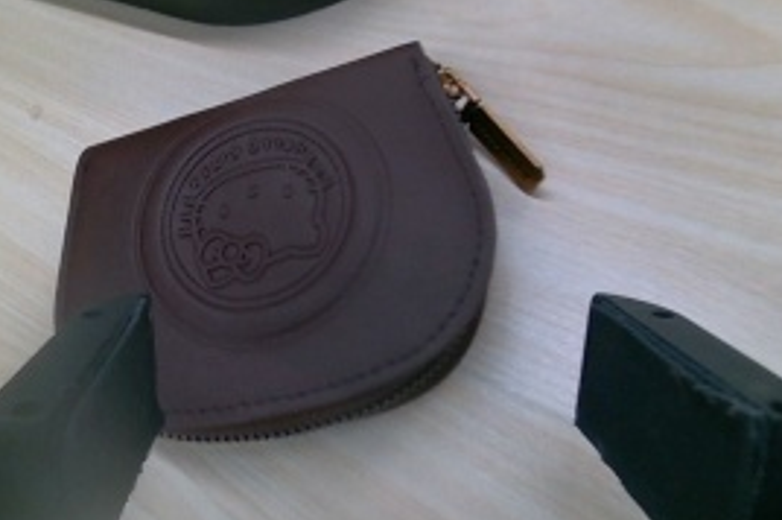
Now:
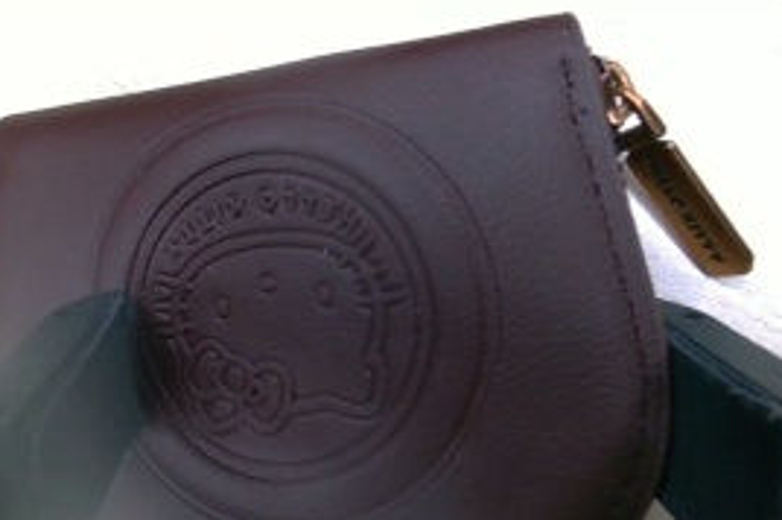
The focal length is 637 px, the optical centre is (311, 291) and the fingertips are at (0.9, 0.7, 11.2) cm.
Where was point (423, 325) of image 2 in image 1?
[346, 197]
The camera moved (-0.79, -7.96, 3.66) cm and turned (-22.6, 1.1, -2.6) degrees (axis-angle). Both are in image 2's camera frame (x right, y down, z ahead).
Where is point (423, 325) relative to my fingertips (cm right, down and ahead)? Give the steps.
Match in image 1: (346, 197)
Lens distortion: small
With the camera's turn undone = (346, 197) rotated by (22.6, -1.1, 2.6) degrees = (349, -89)
Shift in y = -89 - 325 = -414 px
Pixels from centre = -89 - 291 = -380 px
Depth = (focal length × move down - pixels from centre × move ahead) / shift = (637 × (-7.96) - (-380) × 3.66) / (-414) = (-5070.52 - (-1390.8)) / (-414) = -3679.72 / (-414) = 8.9 cm
Right of the camera = (x - centre x) × depth / focal length = (423 - 311) × 8.9 / 637 = 1.6 cm
Down from the camera = (y - centre y) × depth / focal length = (325 - 291) × 8.9 / 637 = 0.5 cm
From the fingertips = (right, down, depth) - fingertips = (1.6, 0.5, 8.9) - (0.9, 0.7, 11.2) = (0.7, -0.2, -2.3) cm
If I closed now, would that point be between the fingertips? yes
